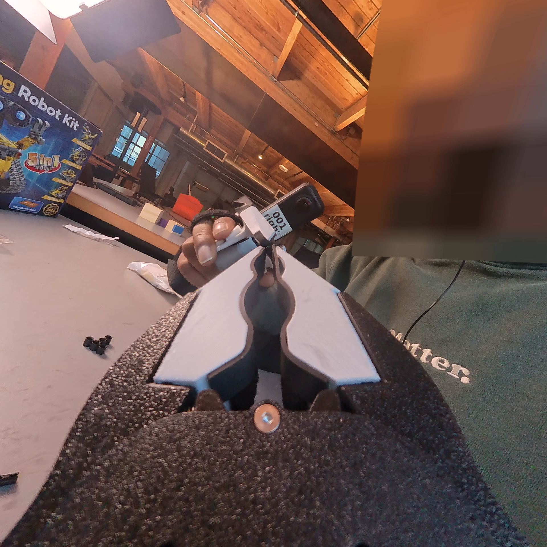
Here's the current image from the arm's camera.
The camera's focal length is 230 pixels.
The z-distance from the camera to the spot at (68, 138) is four hundred fifty millimetres.
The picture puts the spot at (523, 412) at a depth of one hundred fifty-eight millimetres.
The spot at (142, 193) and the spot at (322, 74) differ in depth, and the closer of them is the spot at (142, 193).
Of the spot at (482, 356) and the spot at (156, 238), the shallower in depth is the spot at (482, 356).
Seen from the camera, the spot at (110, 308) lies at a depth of three hundred twenty millimetres.
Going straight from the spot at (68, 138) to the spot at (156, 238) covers two hundred fifty-seven millimetres.
